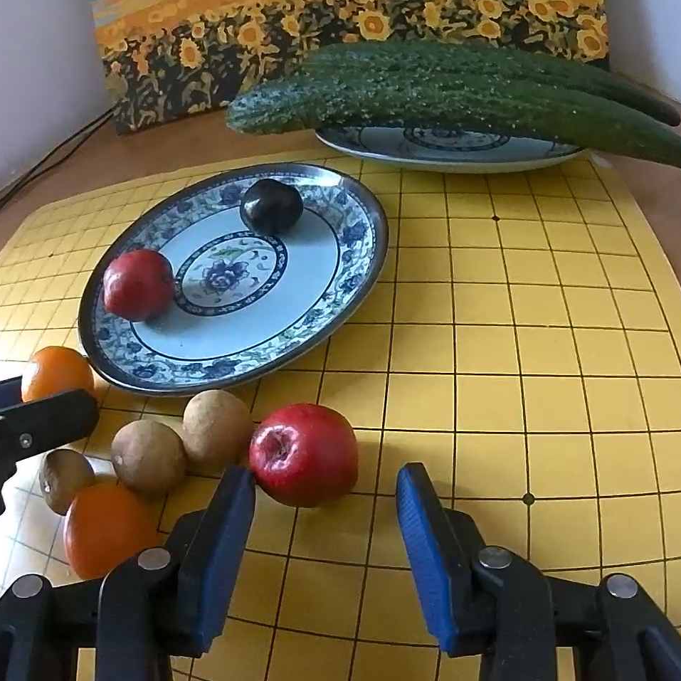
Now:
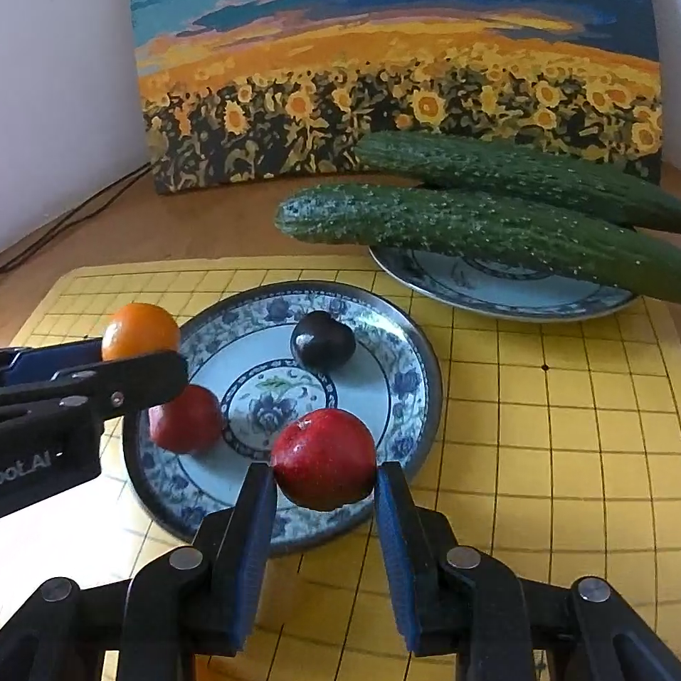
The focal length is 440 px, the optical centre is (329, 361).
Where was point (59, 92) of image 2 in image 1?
[21, 52]
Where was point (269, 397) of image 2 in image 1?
[221, 263]
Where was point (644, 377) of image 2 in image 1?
[600, 226]
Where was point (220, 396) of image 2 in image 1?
[175, 269]
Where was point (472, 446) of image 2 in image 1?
[425, 284]
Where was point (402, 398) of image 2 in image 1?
[350, 246]
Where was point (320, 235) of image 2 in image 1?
[268, 124]
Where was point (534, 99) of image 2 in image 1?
[477, 12]
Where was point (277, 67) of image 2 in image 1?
[228, 2]
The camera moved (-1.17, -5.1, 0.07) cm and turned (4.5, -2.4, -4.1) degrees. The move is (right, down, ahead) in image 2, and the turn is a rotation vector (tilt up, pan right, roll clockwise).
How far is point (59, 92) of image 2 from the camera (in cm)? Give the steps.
In image 1: (21, 52)
Lens distortion: too large to triangulate
Estimated depth ≈ 36.5 cm
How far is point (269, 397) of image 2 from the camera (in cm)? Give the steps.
In image 1: (221, 263)
Lens distortion: small
With the camera's turn undone = (221, 263) rotated by (-4.5, 2.4, 4.1) degrees = (248, 293)
Parallax in y = 293 − 397 = -104 px
Pixels from centre = 293 − 361 = -68 px
Depth = (focal length × move down − pixels from centre × move ahead) / parallax = (440 × (-5.1) − (-68) × 0.07) / (-104) = (-2244 − (-4.76)) / (-104) = -2239.24 / (-104) = 21.5 cm
